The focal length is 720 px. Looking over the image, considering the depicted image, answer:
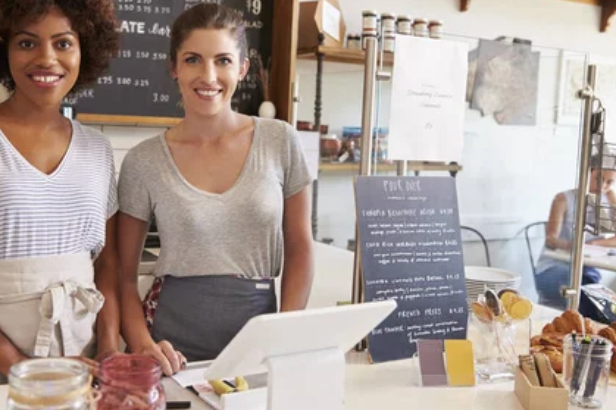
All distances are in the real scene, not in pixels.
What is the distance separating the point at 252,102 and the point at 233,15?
65.4 inches

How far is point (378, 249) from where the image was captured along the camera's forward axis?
1511 mm

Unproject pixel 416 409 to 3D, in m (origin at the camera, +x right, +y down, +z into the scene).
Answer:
(0.18, 0.35, 1.25)

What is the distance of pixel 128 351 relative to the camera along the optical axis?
4.89ft

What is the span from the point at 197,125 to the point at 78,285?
42cm

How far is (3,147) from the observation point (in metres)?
1.30

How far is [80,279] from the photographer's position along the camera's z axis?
137 cm

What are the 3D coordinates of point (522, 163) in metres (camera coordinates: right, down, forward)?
(0.68, -0.13, 2.32)

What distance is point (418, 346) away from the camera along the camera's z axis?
1.39 metres

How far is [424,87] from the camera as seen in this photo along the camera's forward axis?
5.39 feet

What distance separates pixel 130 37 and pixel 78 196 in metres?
1.71

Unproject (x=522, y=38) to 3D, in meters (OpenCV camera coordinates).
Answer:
(1.31, -1.02, 4.45)

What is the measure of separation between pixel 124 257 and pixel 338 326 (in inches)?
25.1

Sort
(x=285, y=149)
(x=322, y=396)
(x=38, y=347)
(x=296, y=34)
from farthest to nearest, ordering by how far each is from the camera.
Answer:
(x=296, y=34) > (x=285, y=149) > (x=38, y=347) > (x=322, y=396)

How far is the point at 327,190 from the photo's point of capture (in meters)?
3.79

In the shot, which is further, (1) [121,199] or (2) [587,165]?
(2) [587,165]

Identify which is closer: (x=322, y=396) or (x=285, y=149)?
(x=322, y=396)

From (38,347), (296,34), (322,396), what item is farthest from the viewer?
(296,34)

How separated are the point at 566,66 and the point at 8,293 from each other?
155cm

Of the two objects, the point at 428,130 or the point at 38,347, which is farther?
the point at 428,130

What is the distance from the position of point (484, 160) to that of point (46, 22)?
5.71ft

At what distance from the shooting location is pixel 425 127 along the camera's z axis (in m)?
1.66

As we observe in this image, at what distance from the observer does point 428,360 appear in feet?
4.54
